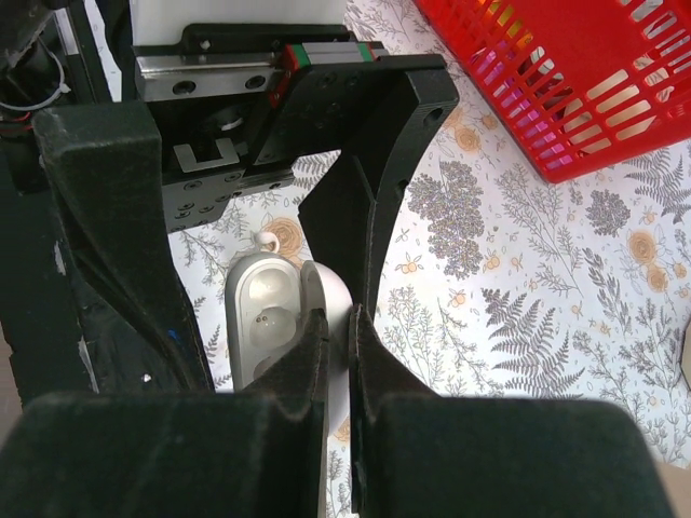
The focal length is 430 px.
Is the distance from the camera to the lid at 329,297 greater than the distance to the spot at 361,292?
no
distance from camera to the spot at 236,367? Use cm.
15.0
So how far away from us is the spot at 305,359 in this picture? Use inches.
3.8
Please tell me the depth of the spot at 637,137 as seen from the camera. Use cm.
35.7
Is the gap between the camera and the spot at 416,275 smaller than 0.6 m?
yes
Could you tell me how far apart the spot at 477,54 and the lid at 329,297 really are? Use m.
0.432
